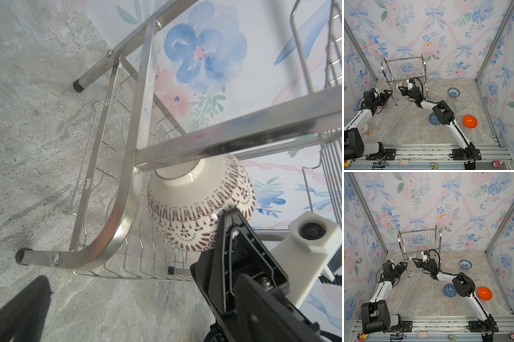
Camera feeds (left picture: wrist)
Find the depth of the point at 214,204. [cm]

16.5cm

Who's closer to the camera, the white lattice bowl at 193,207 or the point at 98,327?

the white lattice bowl at 193,207

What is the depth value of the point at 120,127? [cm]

35.2cm

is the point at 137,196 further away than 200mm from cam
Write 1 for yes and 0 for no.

0

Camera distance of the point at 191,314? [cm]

47.3cm

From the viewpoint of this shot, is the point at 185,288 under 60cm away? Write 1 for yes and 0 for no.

1

